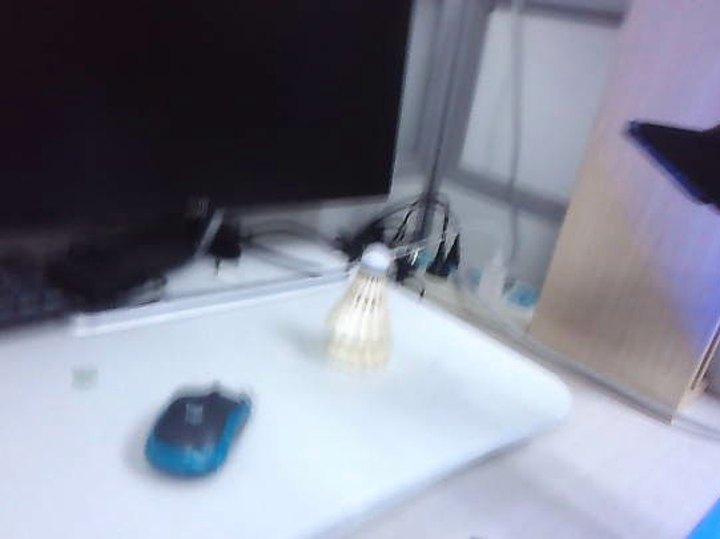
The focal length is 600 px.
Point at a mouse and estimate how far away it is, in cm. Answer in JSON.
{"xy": [194, 431], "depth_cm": 39.9}
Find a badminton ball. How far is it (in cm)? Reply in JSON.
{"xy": [358, 322], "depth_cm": 55.2}
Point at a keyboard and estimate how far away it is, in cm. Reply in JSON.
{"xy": [3, 292], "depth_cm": 52.5}
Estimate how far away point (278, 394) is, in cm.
50.9
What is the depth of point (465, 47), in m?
0.90
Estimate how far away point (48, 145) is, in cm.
50.6
